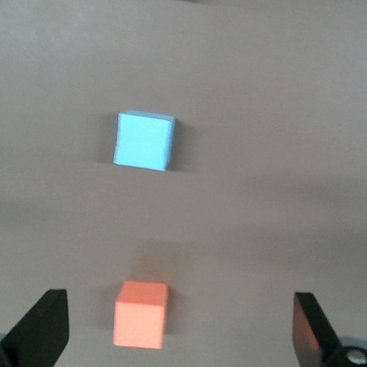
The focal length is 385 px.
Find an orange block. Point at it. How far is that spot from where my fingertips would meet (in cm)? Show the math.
Where the fingertips would meet: pixel (184, 300), depth ≈ 16.4 cm
Orange block: pixel (140, 314), depth ≈ 49.8 cm
Forward = object depth − fingertip depth = 49.8 − 16.4 = 33.4 cm
Right of the fingertips ≈ -8.0 cm
Down from the fingertips ≈ 13.9 cm
Straight-line distance = √(forward² + right² + down²) = √(33.4² + (-8.0)² + 13.9²) = 37.1 cm
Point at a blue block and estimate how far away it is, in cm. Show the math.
Position in the image: (144, 140)
Opposite edges: (141, 168), (147, 112)
Span in the image = √((147 − 141)² + (168 − 112)²) = 56 px
Real span ≈ 6.6 cm
Depth = focal length × real span / span in the image = 385 × 6.6 / 56 = 45.4 cm
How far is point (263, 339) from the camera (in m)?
0.572
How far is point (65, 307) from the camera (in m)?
0.152
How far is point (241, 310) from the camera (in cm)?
56.2
